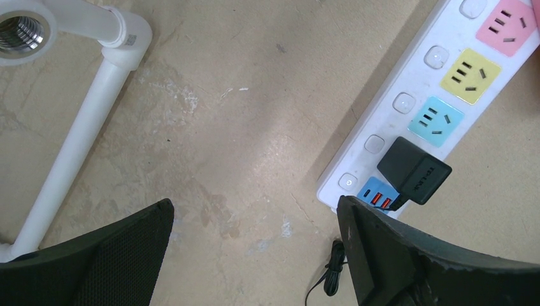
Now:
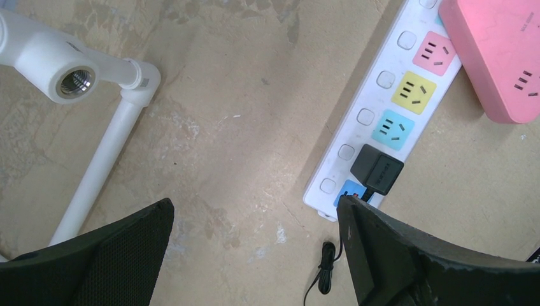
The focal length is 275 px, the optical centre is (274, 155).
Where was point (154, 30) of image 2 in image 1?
out of view
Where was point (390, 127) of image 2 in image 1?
[432, 117]
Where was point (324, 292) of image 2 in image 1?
[330, 294]
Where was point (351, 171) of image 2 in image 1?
[378, 167]
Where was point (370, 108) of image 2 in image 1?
[411, 92]
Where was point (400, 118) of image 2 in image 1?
[447, 107]
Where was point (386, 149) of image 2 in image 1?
[423, 144]
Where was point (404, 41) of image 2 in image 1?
[469, 7]
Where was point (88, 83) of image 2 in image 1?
[39, 38]
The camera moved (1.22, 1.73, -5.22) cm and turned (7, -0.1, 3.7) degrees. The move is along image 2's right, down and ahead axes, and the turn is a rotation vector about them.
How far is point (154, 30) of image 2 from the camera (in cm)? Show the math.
In image 1: out of view, so can't triangulate
Estimated depth ≈ 33.3 cm
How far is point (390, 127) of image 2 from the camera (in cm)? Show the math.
In image 1: (432, 117)
Lens distortion: small
With the camera's turn undone = (432, 117) rotated by (-7, 0.1, -3.7) degrees = (429, 141)
Parallax in x = 429 − 390 = 39 px
Pixels from centre = 429 − 274 = 155 px
Depth = (focal length × move right − pixels from centre × move ahead) / parallax = (275 × 1.22 − 155 × (-5.22)) / 39 = (335.5 − (-809.1)) / 39 = 1144.6 / 39 = 29.3 cm
